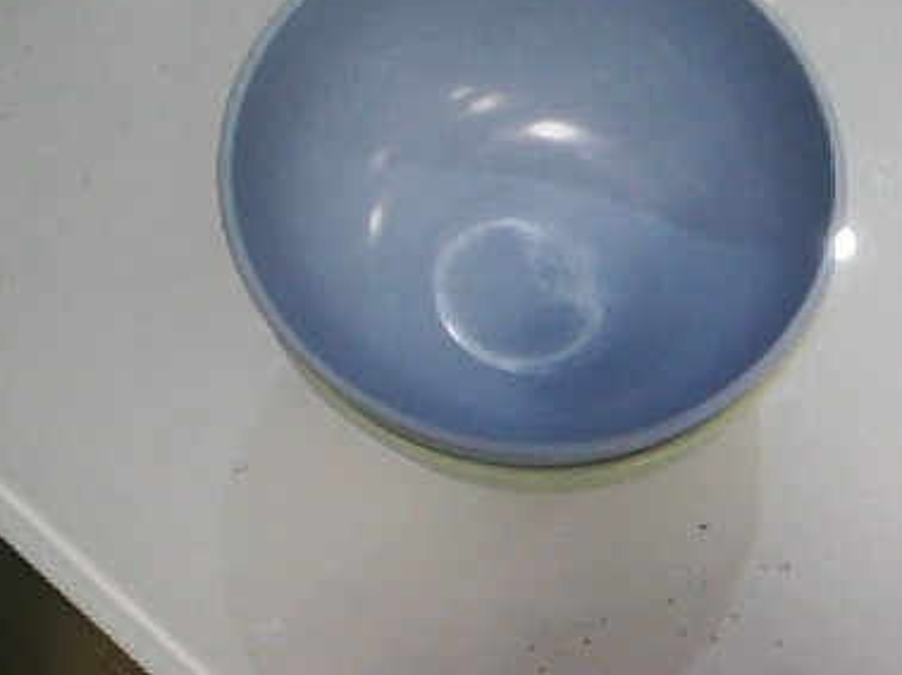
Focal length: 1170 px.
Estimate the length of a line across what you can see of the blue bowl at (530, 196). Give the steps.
Actual span ≈ 13.2 cm
Edge pixels: (225, 218), (833, 218)
Span in pixels = 833 − 225 = 608 px
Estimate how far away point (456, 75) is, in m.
0.301
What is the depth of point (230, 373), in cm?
32.0
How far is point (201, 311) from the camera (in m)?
0.326
